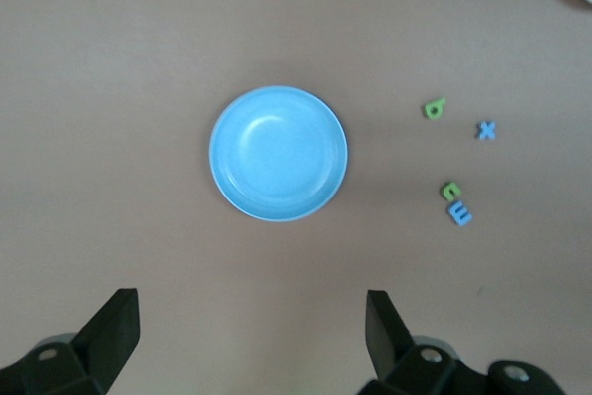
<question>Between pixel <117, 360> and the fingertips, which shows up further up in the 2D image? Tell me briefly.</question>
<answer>In the 2D image, the fingertips appear further up.</answer>
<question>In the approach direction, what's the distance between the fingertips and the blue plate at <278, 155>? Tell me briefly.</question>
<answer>The approach depth from the fingertips to the blue plate at <278, 155> is about 42.5cm.</answer>
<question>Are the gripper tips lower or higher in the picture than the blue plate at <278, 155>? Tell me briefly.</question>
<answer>In the picture, the gripper tips appear lower than the blue plate at <278, 155>.</answer>
